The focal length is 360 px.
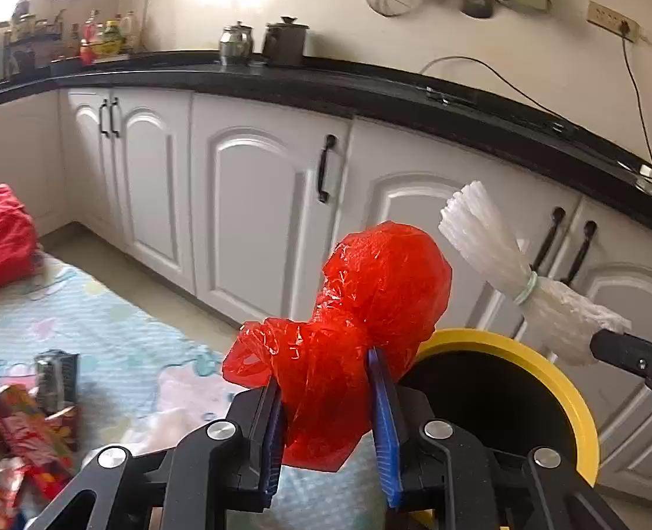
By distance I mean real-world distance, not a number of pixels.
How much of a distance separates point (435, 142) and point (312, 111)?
0.730 feet

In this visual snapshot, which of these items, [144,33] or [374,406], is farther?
[144,33]

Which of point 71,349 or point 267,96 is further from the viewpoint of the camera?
point 267,96

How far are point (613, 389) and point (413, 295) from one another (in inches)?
26.99

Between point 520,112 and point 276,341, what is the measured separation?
1032mm

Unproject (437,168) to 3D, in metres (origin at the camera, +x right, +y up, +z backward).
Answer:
(0.176, 0.154, -0.538)

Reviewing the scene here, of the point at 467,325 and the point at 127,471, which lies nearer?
the point at 127,471

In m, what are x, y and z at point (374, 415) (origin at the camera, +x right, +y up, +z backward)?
(0.014, -0.043, -0.096)

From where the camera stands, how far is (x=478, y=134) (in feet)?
1.540

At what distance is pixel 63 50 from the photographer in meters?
1.169

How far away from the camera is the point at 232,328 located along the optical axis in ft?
3.462

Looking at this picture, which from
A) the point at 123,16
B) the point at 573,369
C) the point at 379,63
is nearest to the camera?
the point at 573,369

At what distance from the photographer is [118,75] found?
0.765 metres

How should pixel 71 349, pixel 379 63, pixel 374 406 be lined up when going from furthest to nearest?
pixel 379 63 → pixel 71 349 → pixel 374 406

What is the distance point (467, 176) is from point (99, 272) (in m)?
1.257

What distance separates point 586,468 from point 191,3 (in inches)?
73.26

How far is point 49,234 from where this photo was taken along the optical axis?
120.1 centimetres

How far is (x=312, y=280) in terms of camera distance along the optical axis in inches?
30.19

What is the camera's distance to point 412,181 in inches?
22.37

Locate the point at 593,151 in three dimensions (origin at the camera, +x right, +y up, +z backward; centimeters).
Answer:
(59.5, 25.8, -61.3)

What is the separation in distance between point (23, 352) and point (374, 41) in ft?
3.810

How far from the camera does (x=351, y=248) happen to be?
5.54 inches

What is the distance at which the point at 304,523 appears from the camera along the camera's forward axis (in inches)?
6.95
